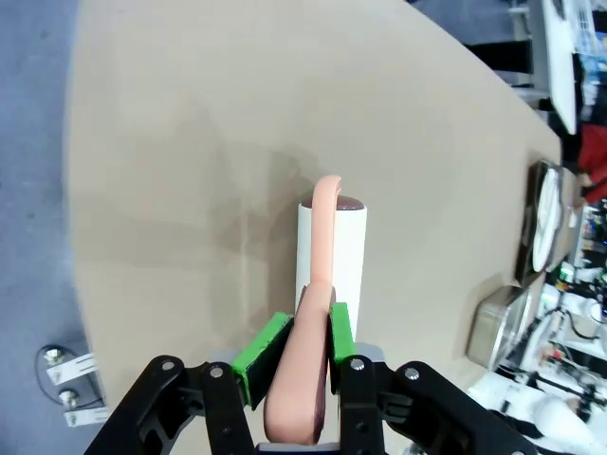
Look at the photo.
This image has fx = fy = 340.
> Give the depth of the table at pixel column 190, row 142 relative to the camera.
approximately 175 millimeters
> Give the depth of the white roll at pixel column 346, row 246 relative to the camera.
approximately 203 millimeters
> Give the depth of the spot at pixel column 89, row 391 relative to the camera.
approximately 822 millimeters
> Give the depth of the spot at pixel column 270, row 344 relative to the camera.
approximately 126 millimeters
> Give the depth of the spot at pixel column 533, row 334 relative to the camera.
approximately 1660 millimeters
